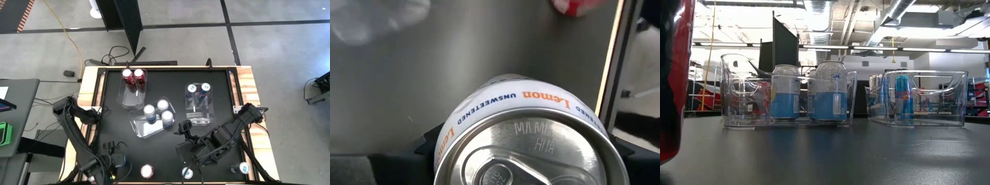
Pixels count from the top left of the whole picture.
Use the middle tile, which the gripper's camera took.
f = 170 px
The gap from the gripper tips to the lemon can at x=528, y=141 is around 5.9 cm.
